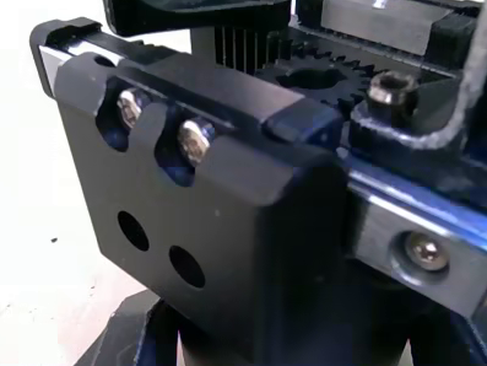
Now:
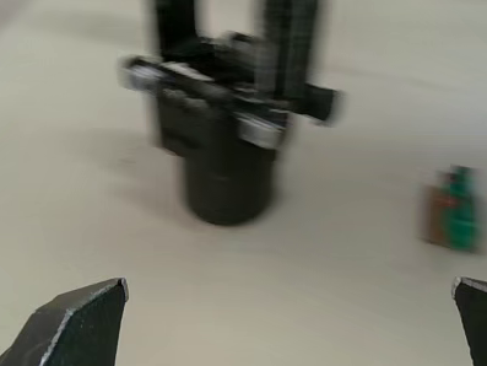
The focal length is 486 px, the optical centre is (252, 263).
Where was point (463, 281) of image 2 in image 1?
on the gripper
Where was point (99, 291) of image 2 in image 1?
on the gripper
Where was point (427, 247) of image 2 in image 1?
out of view
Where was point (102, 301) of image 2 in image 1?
on the gripper
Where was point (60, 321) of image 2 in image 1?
on the gripper
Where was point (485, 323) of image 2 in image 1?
on the gripper
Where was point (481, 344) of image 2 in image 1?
on the gripper
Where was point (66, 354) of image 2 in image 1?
on the gripper
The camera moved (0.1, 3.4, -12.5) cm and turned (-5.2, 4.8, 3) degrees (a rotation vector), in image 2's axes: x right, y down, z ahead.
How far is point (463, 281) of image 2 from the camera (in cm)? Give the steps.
Match in image 1: it moves with the camera, so can't triangulate
Depth by eye: about 9.8 cm
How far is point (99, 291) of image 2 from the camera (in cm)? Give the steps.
Match in image 1: it moves with the camera, so can't triangulate
Depth by eye: about 8.4 cm
